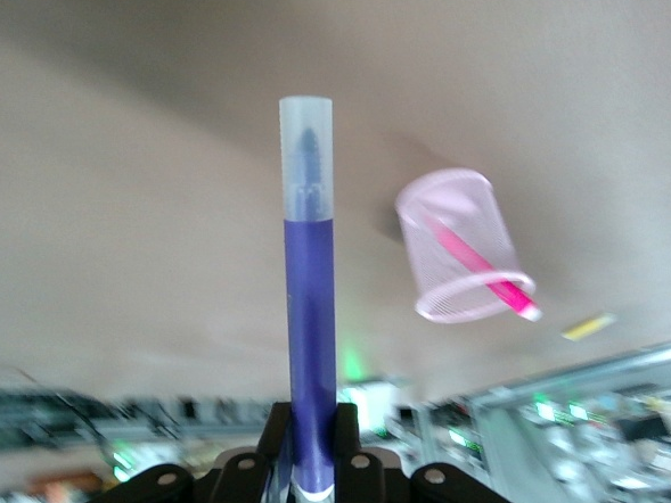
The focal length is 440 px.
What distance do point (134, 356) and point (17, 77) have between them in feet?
1.636

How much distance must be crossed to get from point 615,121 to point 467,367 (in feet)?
3.128

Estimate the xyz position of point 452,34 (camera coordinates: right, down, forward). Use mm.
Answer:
(64, -119, 242)

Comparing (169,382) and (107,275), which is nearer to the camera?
(107,275)

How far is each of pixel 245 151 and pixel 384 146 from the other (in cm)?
9.7

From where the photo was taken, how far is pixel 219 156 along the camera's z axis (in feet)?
0.975

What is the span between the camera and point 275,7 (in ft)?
0.697

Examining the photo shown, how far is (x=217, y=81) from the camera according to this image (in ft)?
0.802

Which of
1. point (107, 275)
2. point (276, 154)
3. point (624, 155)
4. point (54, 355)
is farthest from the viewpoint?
point (54, 355)

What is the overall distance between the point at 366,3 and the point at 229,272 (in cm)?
29.8

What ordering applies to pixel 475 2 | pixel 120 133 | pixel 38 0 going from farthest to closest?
pixel 120 133 → pixel 475 2 → pixel 38 0

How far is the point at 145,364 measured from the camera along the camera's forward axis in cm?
68.2

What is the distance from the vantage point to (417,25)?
0.766ft

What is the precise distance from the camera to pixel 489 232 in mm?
335

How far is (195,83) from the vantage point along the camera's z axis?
244 mm

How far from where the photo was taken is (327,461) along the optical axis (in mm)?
144

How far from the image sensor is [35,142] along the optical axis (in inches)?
10.26

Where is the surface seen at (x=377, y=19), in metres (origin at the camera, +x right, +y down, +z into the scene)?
(0.022, -0.119, 0.227)

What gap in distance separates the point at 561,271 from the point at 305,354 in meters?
0.574

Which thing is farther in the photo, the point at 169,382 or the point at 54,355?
the point at 169,382

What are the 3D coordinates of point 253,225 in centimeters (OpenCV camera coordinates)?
(-7.0, -2.2, 38.0)

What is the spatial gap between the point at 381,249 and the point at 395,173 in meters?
0.129

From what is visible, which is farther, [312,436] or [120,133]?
[120,133]
